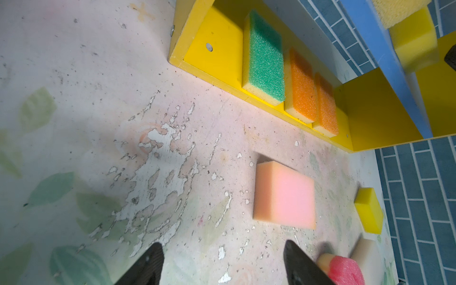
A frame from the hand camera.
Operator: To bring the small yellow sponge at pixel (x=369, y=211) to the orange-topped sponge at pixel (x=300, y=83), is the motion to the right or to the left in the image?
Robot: left
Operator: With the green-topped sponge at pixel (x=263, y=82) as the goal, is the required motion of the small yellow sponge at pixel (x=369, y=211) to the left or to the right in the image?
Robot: left
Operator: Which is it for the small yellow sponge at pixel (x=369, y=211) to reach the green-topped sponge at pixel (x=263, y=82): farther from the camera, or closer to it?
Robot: closer
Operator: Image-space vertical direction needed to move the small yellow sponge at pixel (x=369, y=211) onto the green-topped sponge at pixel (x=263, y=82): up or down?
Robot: up
